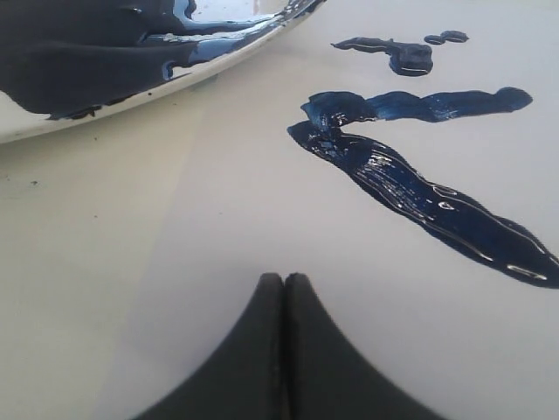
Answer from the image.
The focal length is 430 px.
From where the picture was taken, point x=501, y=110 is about 19.3 centimeters away.
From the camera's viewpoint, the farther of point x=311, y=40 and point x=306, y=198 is point x=311, y=40.
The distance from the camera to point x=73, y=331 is 11.8 centimeters.
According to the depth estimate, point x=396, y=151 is 17.0 centimeters from the camera.
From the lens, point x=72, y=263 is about 13.1 centimeters away.
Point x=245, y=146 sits 16.8 centimeters from the camera.
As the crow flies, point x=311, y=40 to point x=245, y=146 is 8.7 centimeters.
